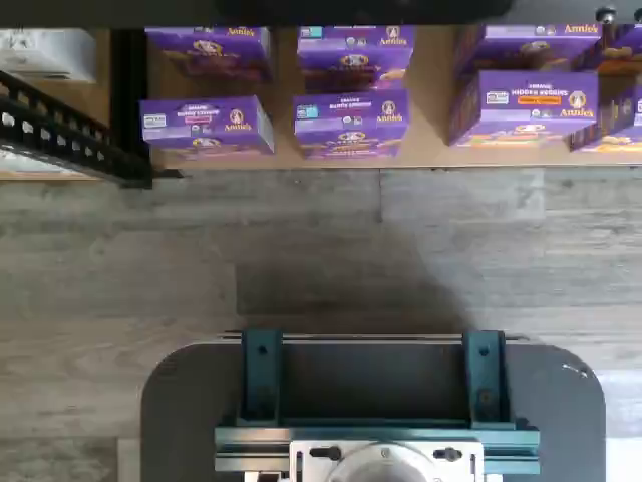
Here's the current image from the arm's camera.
What's the 3D distance the spot at pixel x=375, y=306 to the spot at pixel x=624, y=337 in meters?
Answer: 0.411
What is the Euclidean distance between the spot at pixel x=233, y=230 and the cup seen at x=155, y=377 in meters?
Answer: No cup in this image
